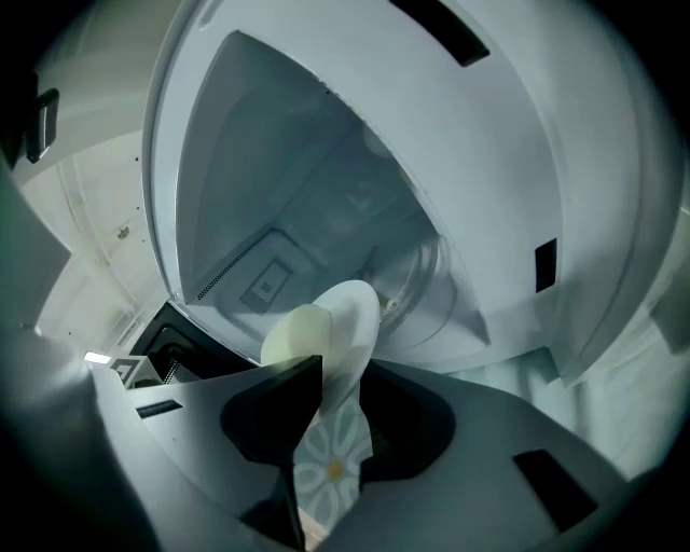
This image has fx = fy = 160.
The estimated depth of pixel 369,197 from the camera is 281 mm.
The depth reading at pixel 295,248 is 377 mm.
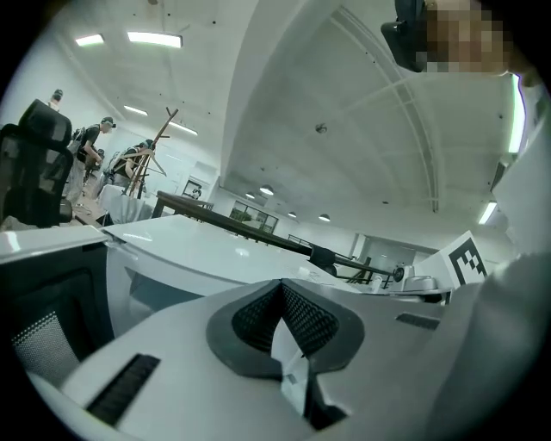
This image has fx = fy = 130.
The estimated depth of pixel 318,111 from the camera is 1804 mm.
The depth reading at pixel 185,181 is 3899 mm.
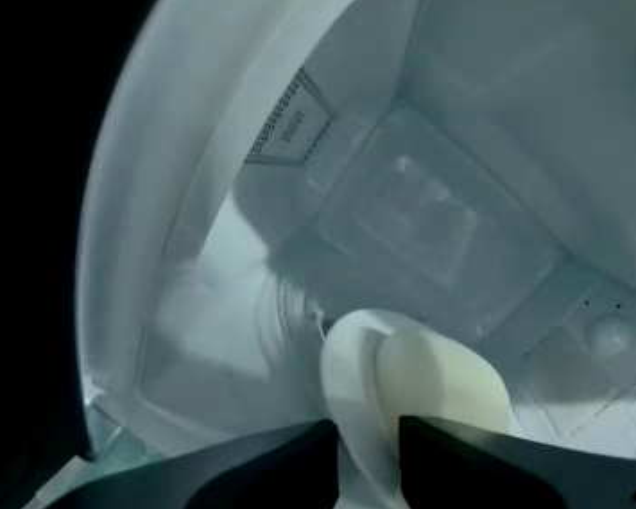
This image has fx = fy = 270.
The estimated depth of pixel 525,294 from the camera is 281 mm.
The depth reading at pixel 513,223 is 265 mm.
